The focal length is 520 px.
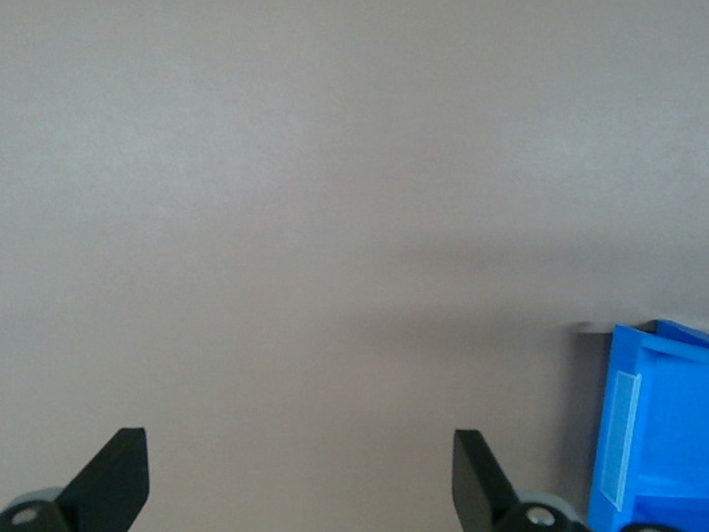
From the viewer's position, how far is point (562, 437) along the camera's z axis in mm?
634

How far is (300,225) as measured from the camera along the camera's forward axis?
0.59 meters

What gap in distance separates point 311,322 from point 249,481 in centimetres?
21.5

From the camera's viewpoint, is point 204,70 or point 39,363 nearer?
point 204,70

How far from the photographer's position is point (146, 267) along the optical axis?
593 mm

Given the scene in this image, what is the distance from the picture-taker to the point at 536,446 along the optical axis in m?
0.63

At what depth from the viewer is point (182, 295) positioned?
1.964ft

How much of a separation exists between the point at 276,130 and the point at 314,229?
118mm

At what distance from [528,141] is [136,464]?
550 mm

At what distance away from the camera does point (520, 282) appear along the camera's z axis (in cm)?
60.8

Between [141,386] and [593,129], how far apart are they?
601 millimetres

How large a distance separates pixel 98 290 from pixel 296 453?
306 mm

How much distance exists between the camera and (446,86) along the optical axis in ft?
1.89

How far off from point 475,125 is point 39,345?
1.864 ft

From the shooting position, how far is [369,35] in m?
0.56

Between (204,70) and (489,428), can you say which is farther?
(489,428)

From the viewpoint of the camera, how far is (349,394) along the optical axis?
0.62 m

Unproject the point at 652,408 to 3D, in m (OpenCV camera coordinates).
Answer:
(0.355, 0.170, 0.630)

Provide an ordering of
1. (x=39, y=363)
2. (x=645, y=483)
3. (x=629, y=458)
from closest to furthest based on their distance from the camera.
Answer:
1. (x=629, y=458)
2. (x=39, y=363)
3. (x=645, y=483)

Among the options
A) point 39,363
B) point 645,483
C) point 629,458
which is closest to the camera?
point 629,458

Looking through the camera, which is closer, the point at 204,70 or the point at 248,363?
the point at 204,70

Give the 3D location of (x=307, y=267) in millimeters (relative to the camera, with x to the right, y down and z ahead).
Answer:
(-55, 2, 599)

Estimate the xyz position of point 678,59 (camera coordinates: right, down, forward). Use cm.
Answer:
(35.5, -22.7, 58.0)
